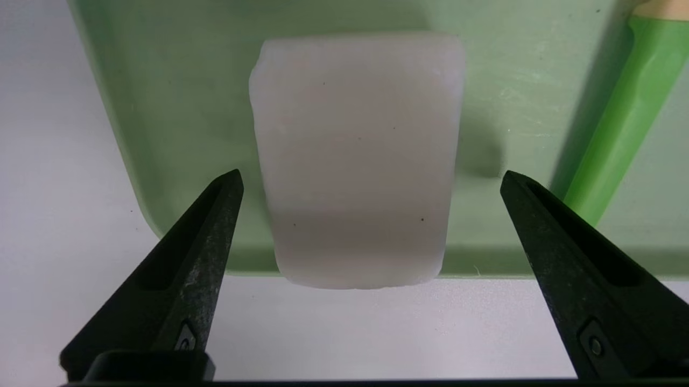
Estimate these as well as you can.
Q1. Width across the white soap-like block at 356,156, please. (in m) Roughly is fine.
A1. Approx. 0.06 meters.

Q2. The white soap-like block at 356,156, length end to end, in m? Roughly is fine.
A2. Approx. 0.08 meters.

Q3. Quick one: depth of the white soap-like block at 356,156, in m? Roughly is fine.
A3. Approx. 0.10 meters.

